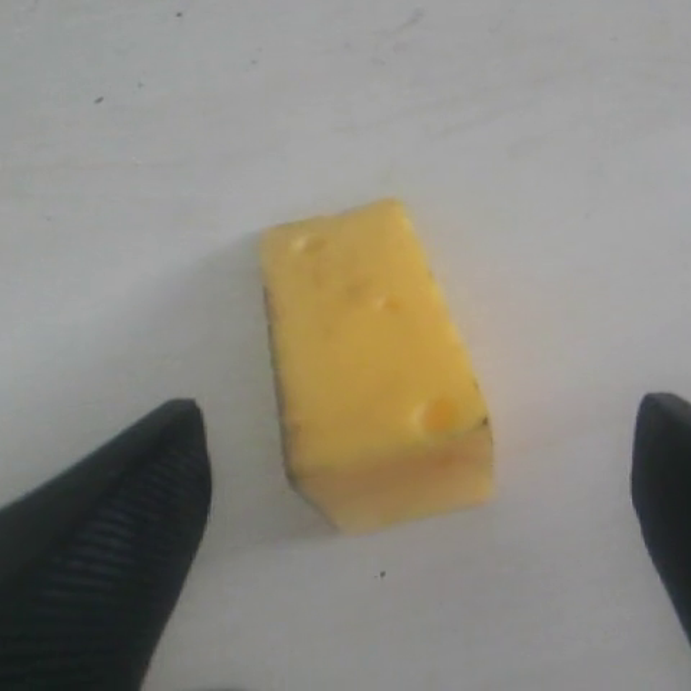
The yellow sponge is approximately 3.3 centimeters in width.
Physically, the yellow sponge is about 6.6 centimeters in length.
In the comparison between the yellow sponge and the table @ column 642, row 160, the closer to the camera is the yellow sponge.
